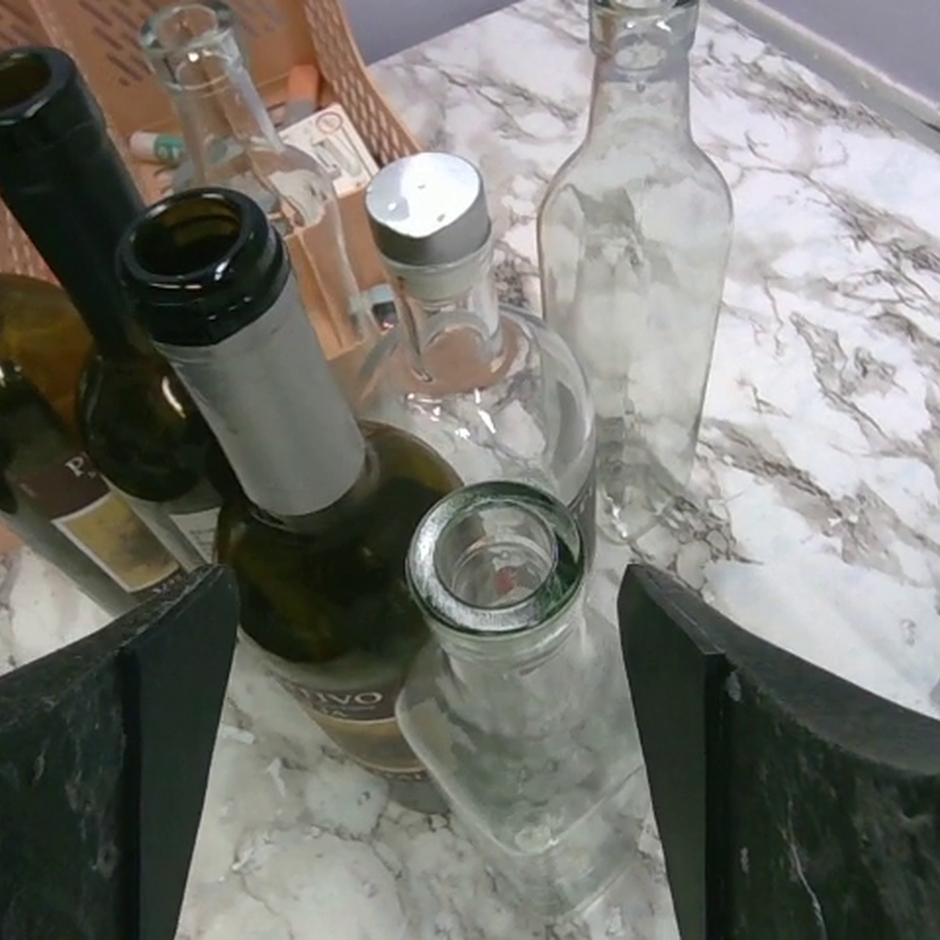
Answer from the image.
Question: Imagine sliding the silver cap seen at column 423, row 196 to where the wine bottle seen at column 343, row 480 is: how far left/right, up/down and forward/back does it go, by the camera's axes?
1) 0.6 inches to the left / 3.0 inches up / 1.5 inches back
2) 0.6 inches to the left / 3.0 inches down / 1.5 inches back
Answer: 2) 0.6 inches to the left / 3.0 inches down / 1.5 inches back

Question: Given the silver cap seen at column 423, row 196, is the dark bottle seen at column 20, row 108 left or right of it in the image?
1) right
2) left
Answer: 2) left

Question: Considering only width, is the silver cap seen at column 423, row 196 too wide to pass between fingers opened to 0.6 inches?
1) No
2) Yes
Answer: 2) Yes

Question: In the image, is the dark bottle seen at column 20, row 108 up or down from the wine bottle seen at column 343, row 480?
1) down
2) up
Answer: 2) up

